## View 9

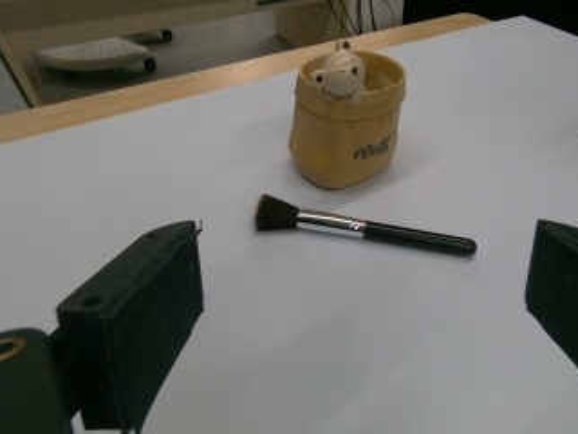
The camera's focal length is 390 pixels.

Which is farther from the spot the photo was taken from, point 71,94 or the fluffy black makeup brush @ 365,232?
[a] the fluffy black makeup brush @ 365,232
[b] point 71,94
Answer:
b
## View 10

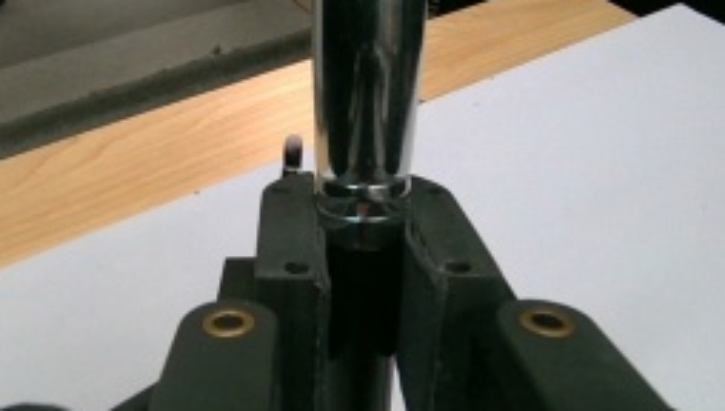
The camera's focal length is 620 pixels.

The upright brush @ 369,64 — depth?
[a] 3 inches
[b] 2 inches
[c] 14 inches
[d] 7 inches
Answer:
a
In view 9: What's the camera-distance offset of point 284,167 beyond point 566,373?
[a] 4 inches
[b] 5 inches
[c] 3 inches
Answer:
b
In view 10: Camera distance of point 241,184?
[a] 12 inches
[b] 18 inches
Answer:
a
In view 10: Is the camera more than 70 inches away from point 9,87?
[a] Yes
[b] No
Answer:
b
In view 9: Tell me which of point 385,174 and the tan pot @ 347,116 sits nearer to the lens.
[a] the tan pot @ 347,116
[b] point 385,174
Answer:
a
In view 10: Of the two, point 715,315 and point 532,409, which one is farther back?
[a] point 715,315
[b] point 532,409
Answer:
a
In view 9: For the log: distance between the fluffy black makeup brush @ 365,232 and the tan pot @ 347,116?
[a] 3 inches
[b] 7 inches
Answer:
a
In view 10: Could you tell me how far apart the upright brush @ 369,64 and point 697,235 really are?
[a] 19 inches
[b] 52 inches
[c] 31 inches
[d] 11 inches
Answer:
d
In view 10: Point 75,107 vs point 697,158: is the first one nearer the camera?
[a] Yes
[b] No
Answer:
b
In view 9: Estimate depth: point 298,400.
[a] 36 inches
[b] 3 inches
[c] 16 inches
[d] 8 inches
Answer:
d
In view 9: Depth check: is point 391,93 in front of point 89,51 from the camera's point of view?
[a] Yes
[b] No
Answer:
a
